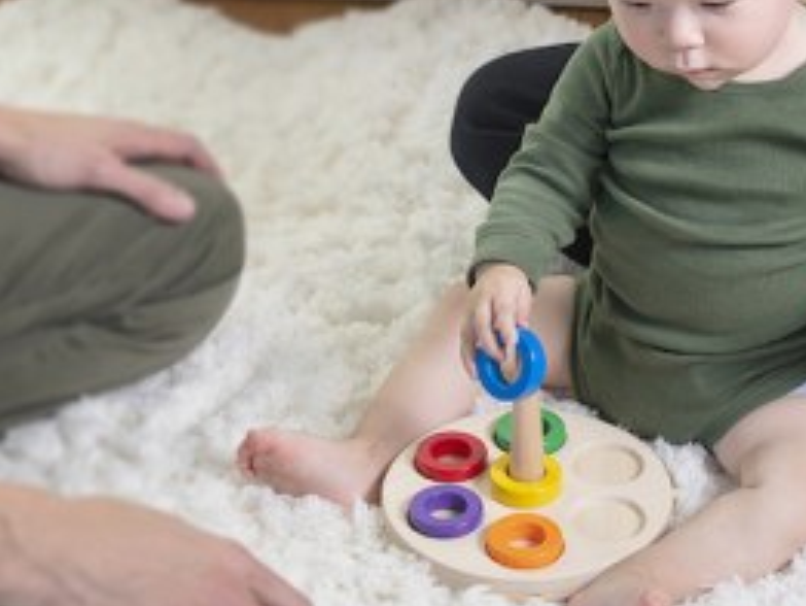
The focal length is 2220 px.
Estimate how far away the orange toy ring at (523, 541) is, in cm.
148.4
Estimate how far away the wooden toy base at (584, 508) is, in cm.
152.5
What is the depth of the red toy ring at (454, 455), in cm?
156.2
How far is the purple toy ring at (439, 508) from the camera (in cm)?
150.9
